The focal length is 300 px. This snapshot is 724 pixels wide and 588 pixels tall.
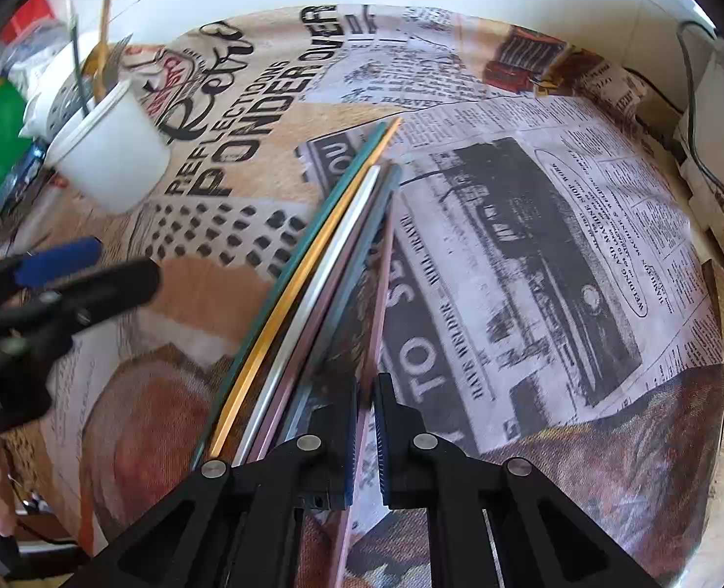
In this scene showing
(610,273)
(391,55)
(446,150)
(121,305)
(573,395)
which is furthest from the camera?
(391,55)

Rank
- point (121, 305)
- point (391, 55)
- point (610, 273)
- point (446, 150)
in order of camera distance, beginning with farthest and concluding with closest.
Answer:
point (391, 55)
point (446, 150)
point (610, 273)
point (121, 305)

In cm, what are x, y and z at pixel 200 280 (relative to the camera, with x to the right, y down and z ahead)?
(-9.3, -0.9, 15.7)

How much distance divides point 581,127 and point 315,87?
0.803 ft

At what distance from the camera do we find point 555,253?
143 mm

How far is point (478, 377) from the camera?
0.124m

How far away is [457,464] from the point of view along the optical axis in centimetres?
6.2

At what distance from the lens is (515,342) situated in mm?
128

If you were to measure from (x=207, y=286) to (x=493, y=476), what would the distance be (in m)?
0.161

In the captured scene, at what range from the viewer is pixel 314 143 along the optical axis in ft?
0.627

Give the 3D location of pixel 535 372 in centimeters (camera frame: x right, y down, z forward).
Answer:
(8.1, 3.6, 12.1)

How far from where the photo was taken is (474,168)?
16.8 centimetres

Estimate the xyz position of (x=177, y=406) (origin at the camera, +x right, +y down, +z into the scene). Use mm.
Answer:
(-97, 58, 130)

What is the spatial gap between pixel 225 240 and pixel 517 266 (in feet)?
0.538

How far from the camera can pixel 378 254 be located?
150 mm

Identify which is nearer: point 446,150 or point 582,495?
point 582,495

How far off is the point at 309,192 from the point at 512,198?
0.121 m

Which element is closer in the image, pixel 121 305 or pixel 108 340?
pixel 121 305

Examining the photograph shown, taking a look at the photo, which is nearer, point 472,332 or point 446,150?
point 472,332

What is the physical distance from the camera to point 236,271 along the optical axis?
15.7 centimetres

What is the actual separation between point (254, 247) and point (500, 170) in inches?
6.16

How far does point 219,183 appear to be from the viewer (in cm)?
18.7

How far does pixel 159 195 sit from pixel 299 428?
207mm
